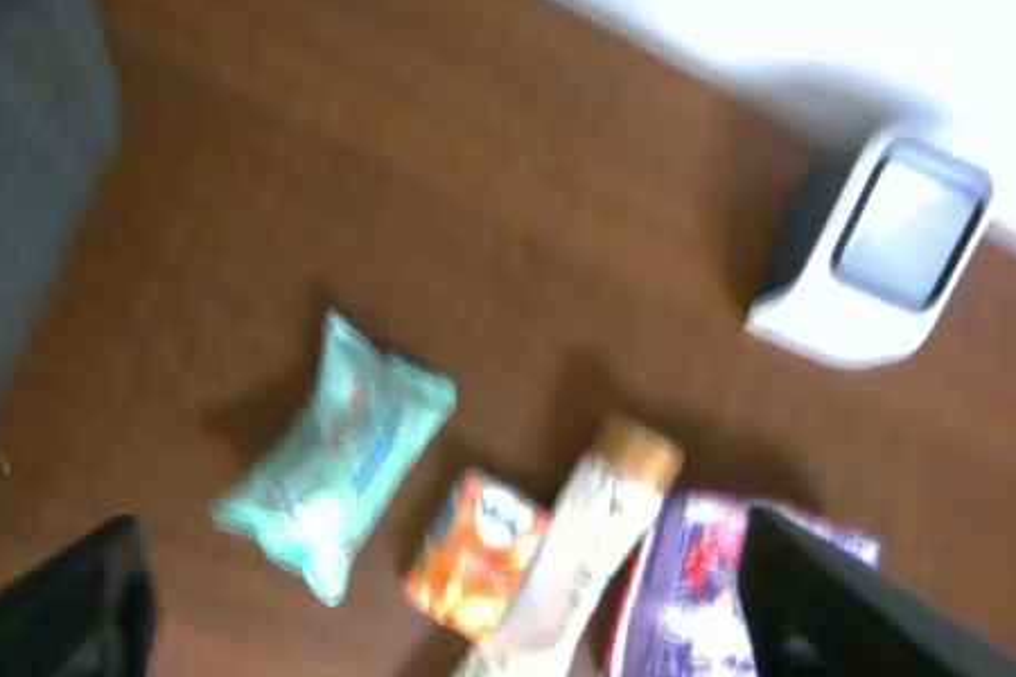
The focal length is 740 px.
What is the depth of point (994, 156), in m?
0.447
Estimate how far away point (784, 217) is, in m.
0.479
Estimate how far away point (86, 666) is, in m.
0.081
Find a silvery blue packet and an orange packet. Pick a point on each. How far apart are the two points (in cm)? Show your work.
Silvery blue packet: pixel (308, 502), depth ≈ 36.1 cm
Orange packet: pixel (488, 526), depth ≈ 39.4 cm
Offset across the image ≈ 9.3 cm
Depth offset = 39.4 - 36.1 = 3.3 cm
Total distance = sqrt(offset across the image^2 + depth offset^2) = sqrt(9.3^2 + 3.3^2) = 9.9 cm
